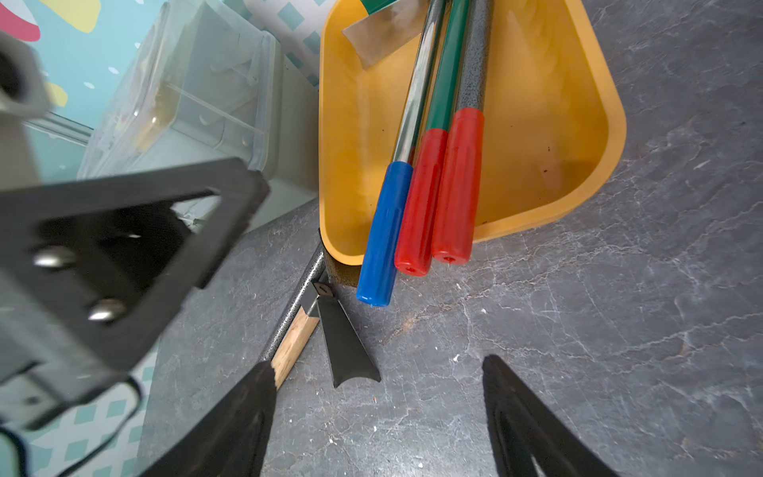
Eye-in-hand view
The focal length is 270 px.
What lateral offset separates the black blade near (346, 350) from the gripper's fingertips? (Unit: centimetres) Just the number. Use signs: + is left. +3.1
I need the approach-axis distance from the fingertips to the black blade near (346, 350). (Unit: centimetres) Just the number. 13.5
